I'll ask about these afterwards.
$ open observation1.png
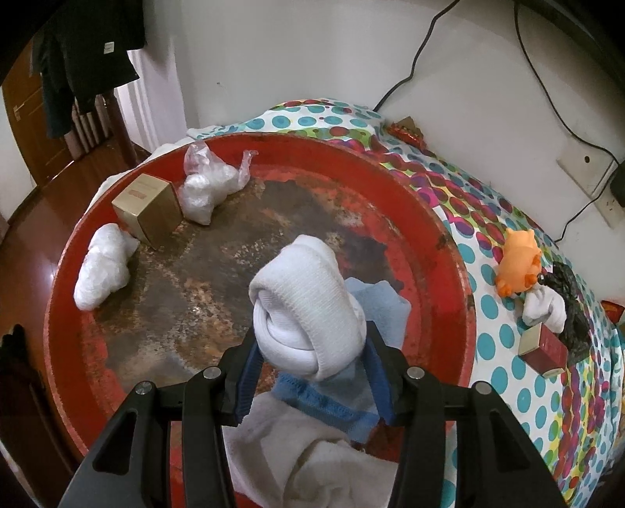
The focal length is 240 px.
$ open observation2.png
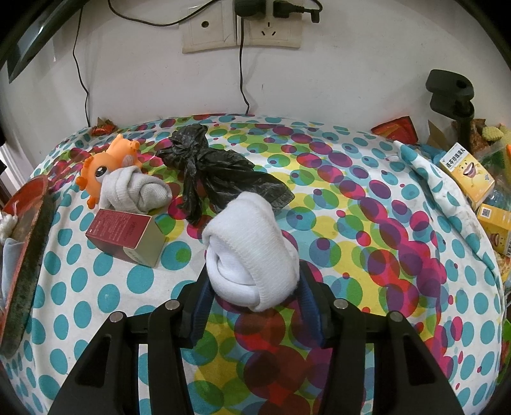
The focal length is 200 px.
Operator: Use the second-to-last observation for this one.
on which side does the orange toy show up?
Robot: Right
